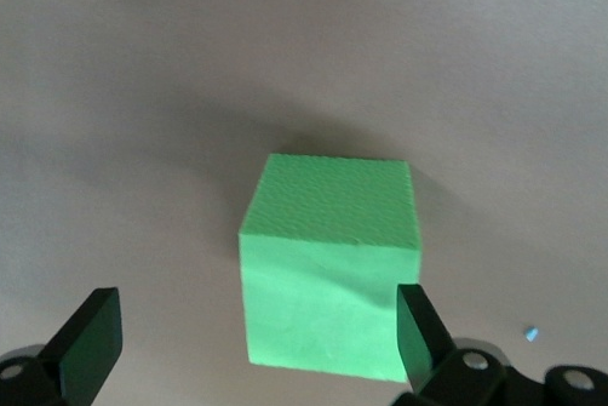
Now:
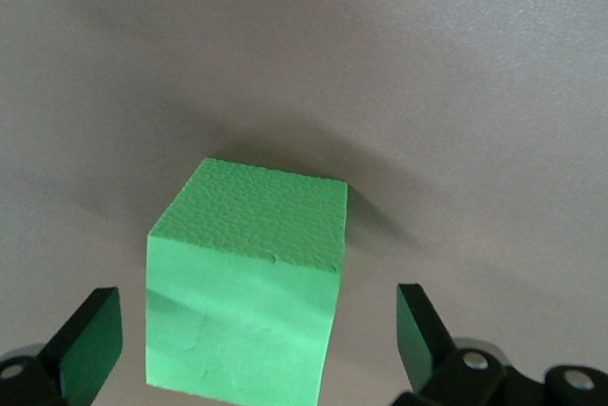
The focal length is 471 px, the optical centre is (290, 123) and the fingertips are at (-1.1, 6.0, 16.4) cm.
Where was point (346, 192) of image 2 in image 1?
[408, 170]
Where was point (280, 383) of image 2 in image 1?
[371, 351]
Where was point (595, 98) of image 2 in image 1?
out of view
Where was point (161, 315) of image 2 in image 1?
[258, 302]
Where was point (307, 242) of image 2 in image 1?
[383, 224]
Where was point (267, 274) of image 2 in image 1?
[352, 256]
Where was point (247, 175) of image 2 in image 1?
[313, 165]
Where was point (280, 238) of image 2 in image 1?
[357, 222]
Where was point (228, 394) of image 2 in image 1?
[325, 365]
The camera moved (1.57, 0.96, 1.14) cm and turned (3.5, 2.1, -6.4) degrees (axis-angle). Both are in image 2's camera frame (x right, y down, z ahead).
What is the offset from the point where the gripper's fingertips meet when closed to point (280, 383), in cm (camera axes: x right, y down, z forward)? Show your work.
In image 1: (371, 351)
Lens distortion: small
With the camera's turn undone = (371, 351) rotated by (-3.5, -2.1, 6.4) degrees = (328, 393)
Shift in x = 328 - 280 = 48 px
Pixels from centre = 328 - 290 = 38 px
Depth = (focal length * move right - pixels from centre * move ahead) / shift = (471 * 1.57 - 38 * 1.14) / 48 = (739.47 - 43.32) / 48 = 696.15 / 48 = 14.5 cm
Right of the camera = (x - centre x) * depth / focal length = (280 - 290) * 14.5 / 471 = -0.3 cm
Down from the camera = (y - centre y) * depth / focal length = (383 - 123) * 14.5 / 471 = 8.0 cm
Offset = (right, down, depth) - fingertips = (-0.3, 8.0, 14.5) - (-1.1, 6.0, 16.4) = (0.8, 2.0, -1.9) cm
Would the fingertips close on that exact spot? no
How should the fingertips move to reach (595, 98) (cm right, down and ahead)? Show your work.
In image 1: out of view, so can't triangulate
Depth by eye: about 16.4 cm
Right of the camera: about 10.8 cm
Down from the camera: about -0.9 cm
Offset = (right, down, depth) - fingertips = (10.8, -0.9, 16.4) - (-1.1, 6.0, 16.4) = (11.9, -6.9, 0.0) cm
Would the fingertips close on that exact spot? no
